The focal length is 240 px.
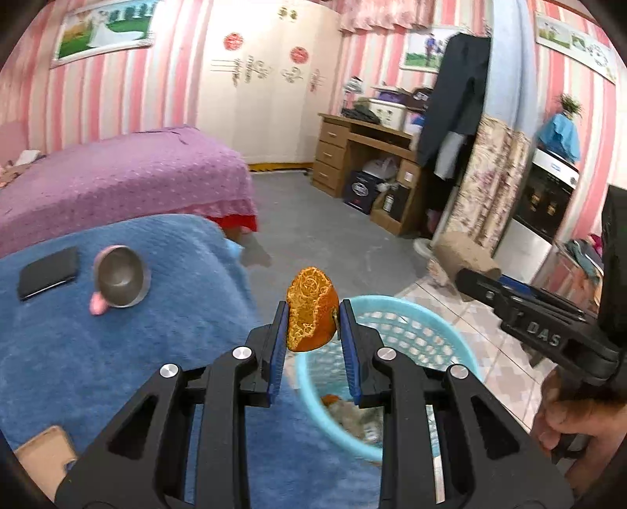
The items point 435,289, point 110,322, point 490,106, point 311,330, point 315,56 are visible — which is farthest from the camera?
point 315,56

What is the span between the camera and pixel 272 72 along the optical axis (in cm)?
195.1

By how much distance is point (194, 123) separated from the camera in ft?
6.192

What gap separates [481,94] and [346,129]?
3.935 feet

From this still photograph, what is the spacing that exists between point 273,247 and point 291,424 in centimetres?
118.1

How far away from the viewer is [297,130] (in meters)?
2.495

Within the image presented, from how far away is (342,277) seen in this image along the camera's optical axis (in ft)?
3.940

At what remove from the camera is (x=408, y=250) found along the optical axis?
156.6 cm

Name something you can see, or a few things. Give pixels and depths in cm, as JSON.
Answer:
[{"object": "orange peel", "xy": [312, 309], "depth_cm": 11.0}, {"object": "blue blanket", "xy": [118, 352], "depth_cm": 18.6}]

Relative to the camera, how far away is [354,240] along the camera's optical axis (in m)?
1.545

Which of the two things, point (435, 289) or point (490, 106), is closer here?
point (490, 106)

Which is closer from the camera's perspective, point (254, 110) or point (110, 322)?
point (110, 322)

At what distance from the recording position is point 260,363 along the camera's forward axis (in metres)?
0.074

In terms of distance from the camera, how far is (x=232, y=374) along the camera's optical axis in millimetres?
64

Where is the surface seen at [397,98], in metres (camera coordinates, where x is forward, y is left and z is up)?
(1.693, -0.723, 1.295)

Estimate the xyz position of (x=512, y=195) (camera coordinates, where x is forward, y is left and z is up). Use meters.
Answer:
(0.869, -0.978, 0.265)

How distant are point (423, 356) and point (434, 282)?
108.0cm

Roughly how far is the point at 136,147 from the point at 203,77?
1.041 m
